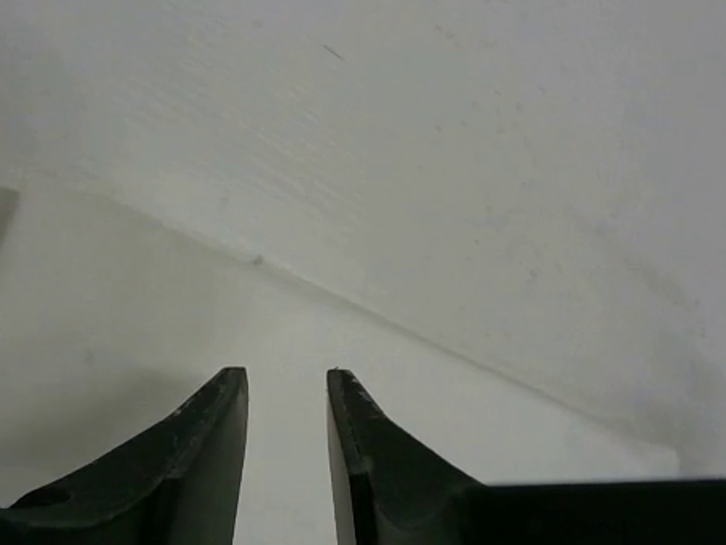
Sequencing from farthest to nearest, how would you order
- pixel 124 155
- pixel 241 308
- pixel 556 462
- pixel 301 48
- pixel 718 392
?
pixel 718 392 → pixel 556 462 → pixel 301 48 → pixel 241 308 → pixel 124 155

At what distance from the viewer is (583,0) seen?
0.350 m

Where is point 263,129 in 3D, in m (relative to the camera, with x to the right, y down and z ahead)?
(-0.035, -0.050, 0.218)

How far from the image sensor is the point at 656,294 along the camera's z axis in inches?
14.82

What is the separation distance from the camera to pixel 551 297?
313 mm

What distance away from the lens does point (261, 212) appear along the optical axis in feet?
0.705

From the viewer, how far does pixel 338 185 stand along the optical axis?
0.777ft

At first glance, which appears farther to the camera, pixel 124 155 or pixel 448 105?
pixel 448 105

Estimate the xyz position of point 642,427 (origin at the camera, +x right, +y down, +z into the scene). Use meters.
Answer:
(0.156, 0.087, 0.357)

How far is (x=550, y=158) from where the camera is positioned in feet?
1.052

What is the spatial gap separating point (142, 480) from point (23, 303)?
0.111m

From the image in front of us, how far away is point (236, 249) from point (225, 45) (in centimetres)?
6.9

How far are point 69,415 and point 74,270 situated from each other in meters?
0.042

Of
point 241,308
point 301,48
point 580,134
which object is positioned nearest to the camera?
point 241,308

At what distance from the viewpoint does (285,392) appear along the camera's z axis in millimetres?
214

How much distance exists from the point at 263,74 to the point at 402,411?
138 millimetres

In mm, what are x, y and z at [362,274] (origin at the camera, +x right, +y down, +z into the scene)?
(-1, 1, 240)

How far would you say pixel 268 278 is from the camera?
0.214 metres

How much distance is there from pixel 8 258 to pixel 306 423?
11.2cm

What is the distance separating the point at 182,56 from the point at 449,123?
0.403 ft

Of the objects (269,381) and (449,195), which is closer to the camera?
(269,381)

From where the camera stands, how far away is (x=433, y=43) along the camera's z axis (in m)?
0.275

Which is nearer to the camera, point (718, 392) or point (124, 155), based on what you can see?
point (124, 155)
